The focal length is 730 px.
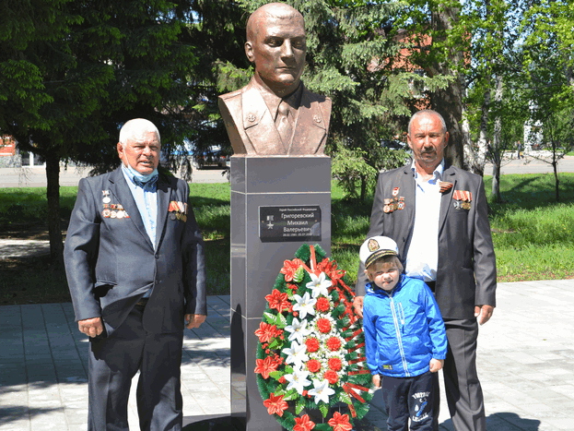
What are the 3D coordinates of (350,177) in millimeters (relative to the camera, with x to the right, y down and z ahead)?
(1259, -748, 14391)

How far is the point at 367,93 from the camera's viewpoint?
46.8 ft

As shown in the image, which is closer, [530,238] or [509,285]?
[509,285]

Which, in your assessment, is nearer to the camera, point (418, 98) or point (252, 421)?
point (252, 421)

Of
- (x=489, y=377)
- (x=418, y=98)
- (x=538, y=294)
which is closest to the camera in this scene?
(x=489, y=377)

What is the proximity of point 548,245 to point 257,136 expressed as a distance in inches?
427

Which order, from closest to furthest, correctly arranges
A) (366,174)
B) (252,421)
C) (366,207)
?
1. (252,421)
2. (366,174)
3. (366,207)

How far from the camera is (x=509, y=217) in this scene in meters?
19.0

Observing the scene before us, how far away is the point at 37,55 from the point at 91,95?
0.81 meters

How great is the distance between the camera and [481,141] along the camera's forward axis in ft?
83.9

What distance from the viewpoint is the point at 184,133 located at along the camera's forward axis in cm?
1156

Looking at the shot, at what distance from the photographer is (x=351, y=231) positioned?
17.5 m

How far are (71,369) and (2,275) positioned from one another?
20.2ft

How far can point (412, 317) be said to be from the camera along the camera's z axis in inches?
151

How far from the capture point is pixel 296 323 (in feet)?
14.9

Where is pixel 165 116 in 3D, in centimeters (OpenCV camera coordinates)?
(-198, -161, 1189)

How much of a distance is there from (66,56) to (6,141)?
5.43 meters

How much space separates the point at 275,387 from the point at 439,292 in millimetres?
1242

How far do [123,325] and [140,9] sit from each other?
23.7 ft

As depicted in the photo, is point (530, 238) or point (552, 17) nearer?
point (530, 238)

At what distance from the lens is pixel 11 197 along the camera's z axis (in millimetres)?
26039

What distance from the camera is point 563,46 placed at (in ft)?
54.5

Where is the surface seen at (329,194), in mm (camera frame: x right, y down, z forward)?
(286, -143, 4899)
